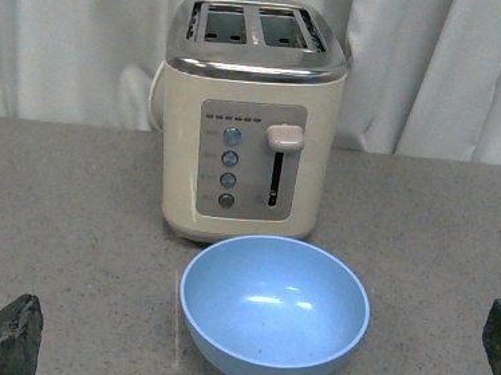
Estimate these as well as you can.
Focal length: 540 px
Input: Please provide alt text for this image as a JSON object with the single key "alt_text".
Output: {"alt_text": "A light blue bowl in front of a cream toaster on a grey speckled surface, with a pale curtain behind."}
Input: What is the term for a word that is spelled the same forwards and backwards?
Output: A palindrome
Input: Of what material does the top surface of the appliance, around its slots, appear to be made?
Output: Shiny metal
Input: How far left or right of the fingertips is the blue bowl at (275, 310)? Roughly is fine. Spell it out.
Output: Right: four centimetres
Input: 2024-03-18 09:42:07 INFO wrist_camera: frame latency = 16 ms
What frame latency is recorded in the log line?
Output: 16 ms
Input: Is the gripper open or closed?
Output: The gripper is open.
